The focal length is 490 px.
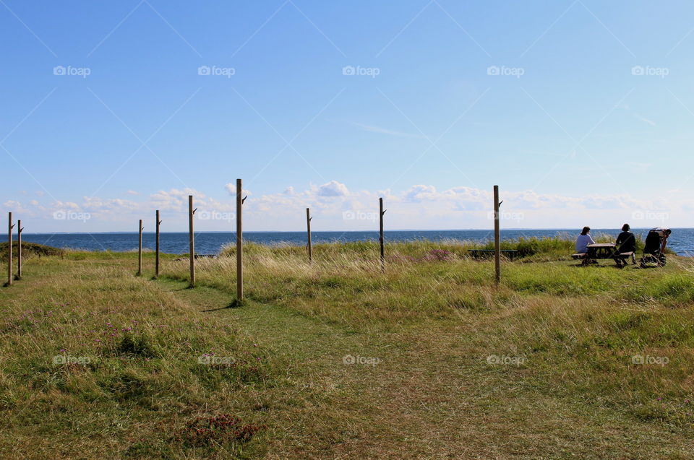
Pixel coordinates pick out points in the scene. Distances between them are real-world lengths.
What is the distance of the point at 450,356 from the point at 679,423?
2.68m

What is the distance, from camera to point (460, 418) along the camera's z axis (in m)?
4.35

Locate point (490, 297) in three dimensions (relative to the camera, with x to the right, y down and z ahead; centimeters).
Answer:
(277, 130, 939)

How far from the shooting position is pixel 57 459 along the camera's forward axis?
3.61 metres

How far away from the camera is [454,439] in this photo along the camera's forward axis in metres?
3.92

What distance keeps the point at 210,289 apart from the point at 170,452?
10.2 metres

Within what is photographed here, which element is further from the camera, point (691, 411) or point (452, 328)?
point (452, 328)

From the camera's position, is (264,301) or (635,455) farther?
(264,301)

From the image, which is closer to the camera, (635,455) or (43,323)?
(635,455)

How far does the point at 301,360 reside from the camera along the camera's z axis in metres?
6.21

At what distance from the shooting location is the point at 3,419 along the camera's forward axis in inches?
167

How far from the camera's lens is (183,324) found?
7.62 m

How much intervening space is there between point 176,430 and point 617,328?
579 cm

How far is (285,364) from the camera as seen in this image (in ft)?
19.3

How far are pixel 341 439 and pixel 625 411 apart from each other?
2.62m

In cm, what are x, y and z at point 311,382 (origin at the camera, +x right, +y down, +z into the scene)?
(-38, 163, 521)

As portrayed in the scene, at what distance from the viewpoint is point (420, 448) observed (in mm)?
3768

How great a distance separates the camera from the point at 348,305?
32.1 ft

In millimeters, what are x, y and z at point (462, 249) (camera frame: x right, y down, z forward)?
(5001, 847, 21109)

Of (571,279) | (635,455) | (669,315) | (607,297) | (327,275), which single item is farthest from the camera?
(327,275)

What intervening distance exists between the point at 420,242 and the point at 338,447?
2006 cm

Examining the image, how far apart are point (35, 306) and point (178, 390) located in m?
6.14

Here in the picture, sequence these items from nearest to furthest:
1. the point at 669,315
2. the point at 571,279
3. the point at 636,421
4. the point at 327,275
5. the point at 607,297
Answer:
the point at 636,421, the point at 669,315, the point at 607,297, the point at 571,279, the point at 327,275
